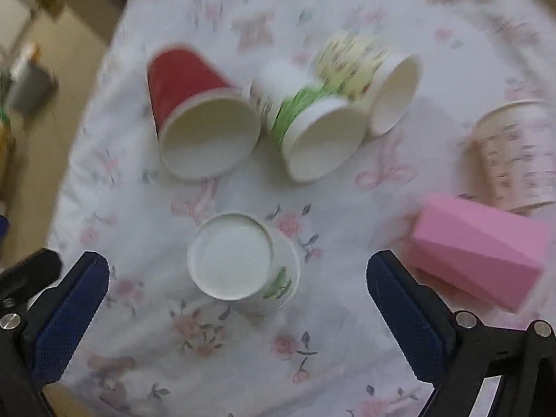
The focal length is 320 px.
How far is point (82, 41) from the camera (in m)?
1.45
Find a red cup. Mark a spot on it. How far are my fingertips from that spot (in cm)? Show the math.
Where the fingertips would meet: pixel (239, 251), depth ~ 12.9 cm
Red cup: pixel (192, 121), depth ~ 25.6 cm
Ahead = object depth - fingertip depth = 25.6 - 12.9 = 12.7 cm
Right of the fingertips ~ -3.7 cm
Down from the fingertips ~ -7.2 cm
Total distance = sqrt(ahead**2 + right**2 + down**2) = sqrt(12.7**2 + (-3.7)**2 + (-7.2)**2) = 15.1 cm
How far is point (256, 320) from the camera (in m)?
0.23
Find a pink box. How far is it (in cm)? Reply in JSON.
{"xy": [480, 248], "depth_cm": 14.3}
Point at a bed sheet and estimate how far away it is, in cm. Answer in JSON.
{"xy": [353, 361], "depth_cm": 18.1}
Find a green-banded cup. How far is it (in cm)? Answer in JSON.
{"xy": [312, 131], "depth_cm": 22.0}
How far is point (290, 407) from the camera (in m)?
0.18
